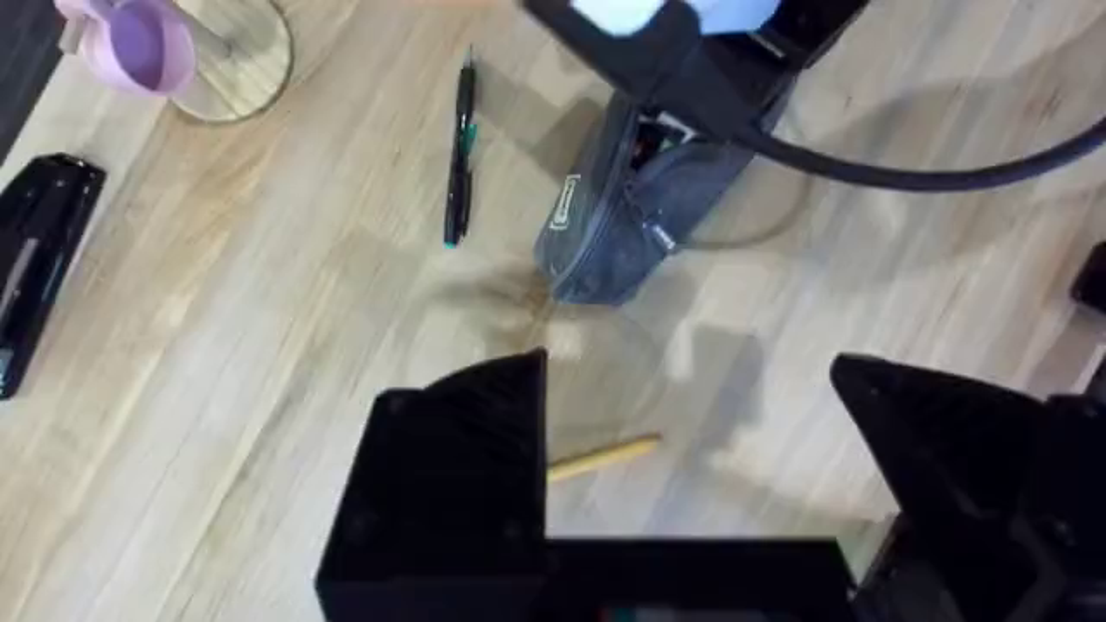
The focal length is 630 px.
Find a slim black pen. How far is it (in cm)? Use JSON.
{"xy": [458, 197], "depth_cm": 44.9}
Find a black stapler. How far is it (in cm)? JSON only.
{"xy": [47, 199], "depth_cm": 44.0}
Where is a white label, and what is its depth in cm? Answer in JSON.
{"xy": [562, 215], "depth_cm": 41.2}
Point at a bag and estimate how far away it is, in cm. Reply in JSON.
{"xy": [631, 208], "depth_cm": 36.8}
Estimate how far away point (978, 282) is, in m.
0.443
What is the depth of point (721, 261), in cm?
44.9
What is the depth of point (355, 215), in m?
0.459
